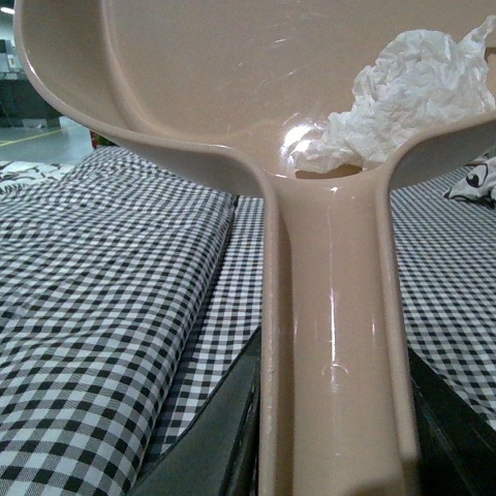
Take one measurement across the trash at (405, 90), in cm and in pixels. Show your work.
Actual span ≈ 8.6 cm
Opposite edges: (282, 150), (484, 53)
Span in the image = √((484 − 282)² + (150 − 53)²) = 224 px
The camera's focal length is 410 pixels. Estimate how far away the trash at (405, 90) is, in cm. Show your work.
Distance = focal length × actual span / span in the image = 410 × 8.6 / 224 = 15.7 cm
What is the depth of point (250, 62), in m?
0.182
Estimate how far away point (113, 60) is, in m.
0.186
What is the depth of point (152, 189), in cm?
99.2
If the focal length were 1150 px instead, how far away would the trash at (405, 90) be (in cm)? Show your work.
Distance = focal length × actual span / span in the image = 1150 × 8.6 / 224 = 44.2 cm
